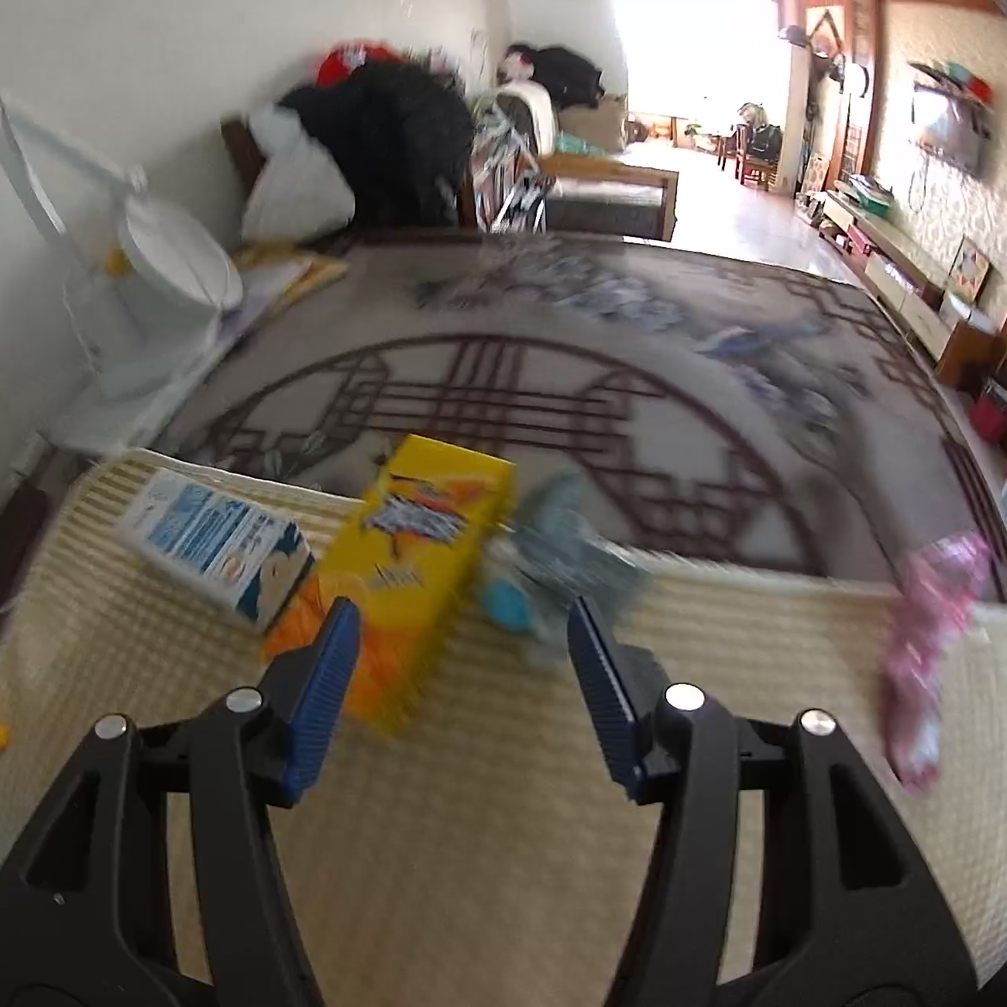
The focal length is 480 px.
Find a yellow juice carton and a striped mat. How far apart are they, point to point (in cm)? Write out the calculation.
Yellow juice carton: at (418, 574), depth: about 18.6 cm
Striped mat: at (469, 891), depth: about 13.2 cm
Difference across the image: about 12.1 cm
Depth difference = 18.6 - 13.2 = 5.4 cm
Total distance = sqrt(difference across the image^2 + depth difference^2) = sqrt(12.1^2 + 5.4^2) = 13.3 cm
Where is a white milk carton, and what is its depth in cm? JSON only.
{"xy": [213, 539], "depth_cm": 20.5}
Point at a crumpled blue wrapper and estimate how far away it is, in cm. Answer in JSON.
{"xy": [561, 558], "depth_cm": 18.5}
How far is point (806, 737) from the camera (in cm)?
5.6
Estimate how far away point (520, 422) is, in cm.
29.1
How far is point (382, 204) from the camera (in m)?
0.599
